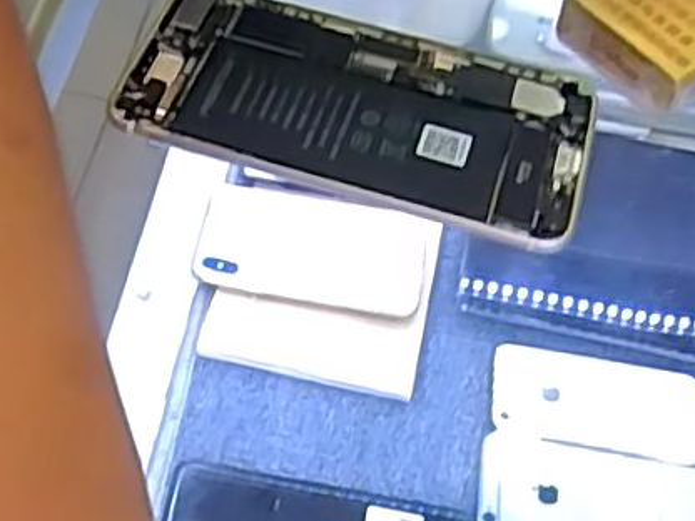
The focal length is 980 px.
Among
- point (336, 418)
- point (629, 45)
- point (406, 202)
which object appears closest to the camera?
point (406, 202)

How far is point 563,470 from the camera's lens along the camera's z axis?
1.840 ft

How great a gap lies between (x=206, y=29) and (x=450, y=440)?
1.023 feet

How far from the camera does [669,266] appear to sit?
36.80 inches

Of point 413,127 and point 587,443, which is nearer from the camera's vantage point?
point 413,127

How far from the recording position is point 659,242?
2.985 ft

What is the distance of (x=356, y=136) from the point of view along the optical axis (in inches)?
12.71

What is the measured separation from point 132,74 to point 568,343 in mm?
371

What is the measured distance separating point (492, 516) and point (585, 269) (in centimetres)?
46.3

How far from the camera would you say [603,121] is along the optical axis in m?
0.74

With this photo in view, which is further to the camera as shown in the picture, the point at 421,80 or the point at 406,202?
the point at 421,80

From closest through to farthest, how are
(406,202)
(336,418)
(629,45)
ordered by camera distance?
1. (406,202)
2. (629,45)
3. (336,418)

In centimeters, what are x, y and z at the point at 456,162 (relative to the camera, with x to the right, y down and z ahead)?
(3.6, -3.2, 32.3)

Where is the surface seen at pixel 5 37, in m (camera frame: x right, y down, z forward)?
(-0.097, -0.063, 0.269)

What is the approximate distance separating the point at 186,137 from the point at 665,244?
68.6cm

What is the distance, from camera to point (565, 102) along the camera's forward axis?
344 millimetres

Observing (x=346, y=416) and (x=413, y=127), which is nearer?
(x=413, y=127)

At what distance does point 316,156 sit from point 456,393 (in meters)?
0.30

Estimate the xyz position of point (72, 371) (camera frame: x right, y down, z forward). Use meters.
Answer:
(-0.064, 0.026, 0.224)

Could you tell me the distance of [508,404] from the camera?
1.901 ft

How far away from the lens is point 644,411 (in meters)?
0.59

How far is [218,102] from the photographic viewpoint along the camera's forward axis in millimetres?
327

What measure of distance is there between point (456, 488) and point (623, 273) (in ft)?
1.52
